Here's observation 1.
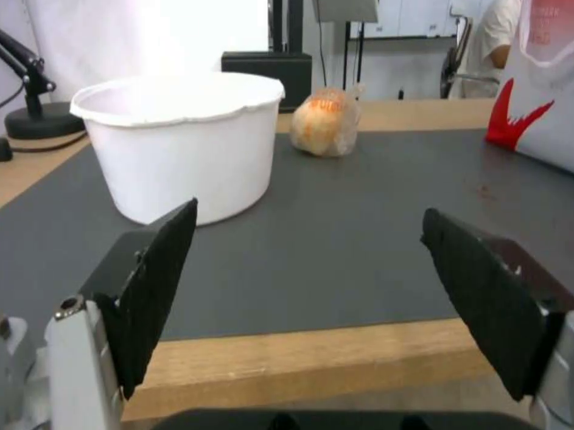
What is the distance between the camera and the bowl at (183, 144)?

Measured from the camera, the bowl at (183, 144) is 26.4cm away.

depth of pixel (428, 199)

The image puts pixel (428, 199) at a depth of 35.8cm.

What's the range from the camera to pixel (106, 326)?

From the viewpoint of this photo, pixel (106, 326) is 7.9cm away.

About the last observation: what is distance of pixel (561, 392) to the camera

The camera sees pixel (561, 392) at a depth of 7.4cm.

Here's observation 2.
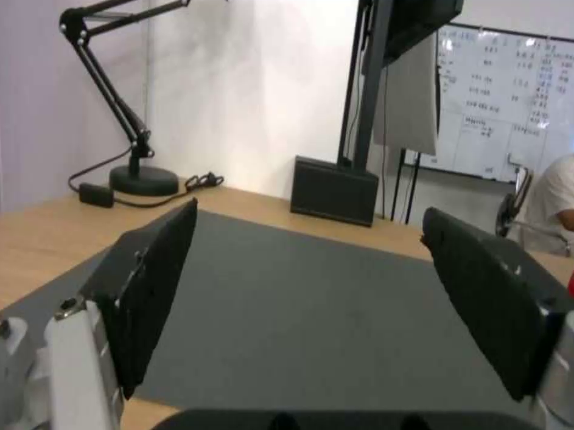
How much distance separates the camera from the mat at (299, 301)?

Seen from the camera, the mat at (299, 301) lies at a depth of 35.9cm.

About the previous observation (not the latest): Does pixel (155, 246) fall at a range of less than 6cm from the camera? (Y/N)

N.

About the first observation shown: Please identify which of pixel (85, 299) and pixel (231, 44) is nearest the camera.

Looking at pixel (85, 299) and pixel (231, 44), the camera sits closer to pixel (85, 299).

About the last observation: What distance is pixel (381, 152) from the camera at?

In camera coordinates, pixel (381, 152) has a depth of 291.3cm.

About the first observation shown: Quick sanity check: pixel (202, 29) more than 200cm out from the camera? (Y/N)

N.

